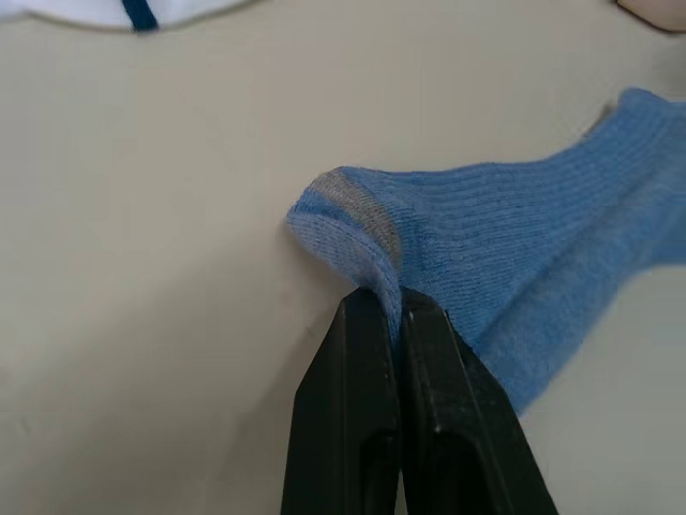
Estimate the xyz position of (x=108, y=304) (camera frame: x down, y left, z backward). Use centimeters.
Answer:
(1.0, 5.2, -9.3)

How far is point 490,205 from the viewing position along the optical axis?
12.2 cm

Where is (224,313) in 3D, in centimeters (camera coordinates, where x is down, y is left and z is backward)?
(1.3, 2.7, -9.7)

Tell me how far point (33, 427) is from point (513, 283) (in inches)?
4.45

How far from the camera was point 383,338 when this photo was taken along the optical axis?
0.231 feet

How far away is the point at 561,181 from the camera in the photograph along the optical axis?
0.462 ft

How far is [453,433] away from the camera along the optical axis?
57mm

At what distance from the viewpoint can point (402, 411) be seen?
0.067m

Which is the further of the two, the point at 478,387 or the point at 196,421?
the point at 196,421

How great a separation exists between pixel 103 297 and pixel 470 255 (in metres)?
0.088

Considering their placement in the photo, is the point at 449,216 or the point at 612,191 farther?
the point at 612,191

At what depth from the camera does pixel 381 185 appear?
106 mm

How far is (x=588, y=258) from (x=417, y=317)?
3.17 inches

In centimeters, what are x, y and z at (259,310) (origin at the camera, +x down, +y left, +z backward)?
(1.2, 1.9, -9.9)

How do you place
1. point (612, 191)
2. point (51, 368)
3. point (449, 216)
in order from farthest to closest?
point (612, 191) → point (449, 216) → point (51, 368)

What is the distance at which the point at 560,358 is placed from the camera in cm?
10.9

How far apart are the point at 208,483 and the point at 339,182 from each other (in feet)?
0.226

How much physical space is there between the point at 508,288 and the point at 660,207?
0.267ft

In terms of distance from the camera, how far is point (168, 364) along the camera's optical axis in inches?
3.54

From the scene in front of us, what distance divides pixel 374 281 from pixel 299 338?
25mm

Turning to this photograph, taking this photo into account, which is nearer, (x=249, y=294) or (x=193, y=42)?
(x=249, y=294)

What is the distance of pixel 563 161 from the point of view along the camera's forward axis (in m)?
0.147

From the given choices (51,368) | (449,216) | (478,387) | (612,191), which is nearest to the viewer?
(478,387)
